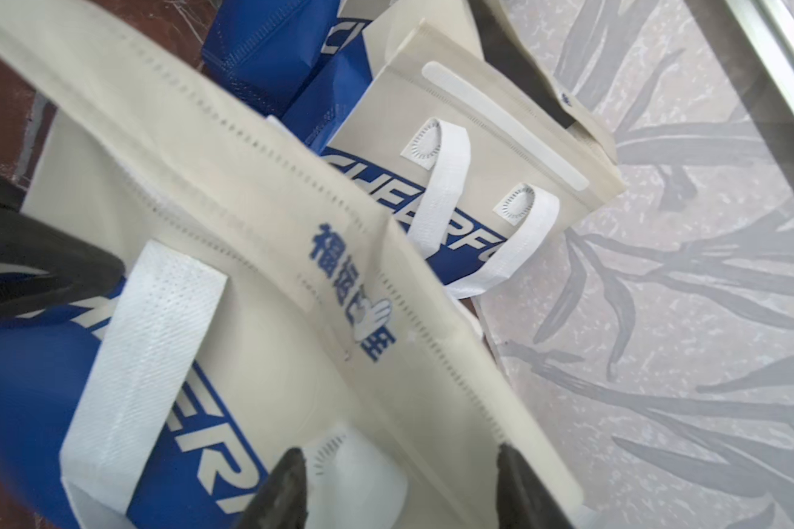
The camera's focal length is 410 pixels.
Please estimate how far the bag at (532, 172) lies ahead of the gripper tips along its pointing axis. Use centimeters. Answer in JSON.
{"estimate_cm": 20.6}
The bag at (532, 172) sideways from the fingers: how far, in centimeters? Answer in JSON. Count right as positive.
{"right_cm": 8.9}
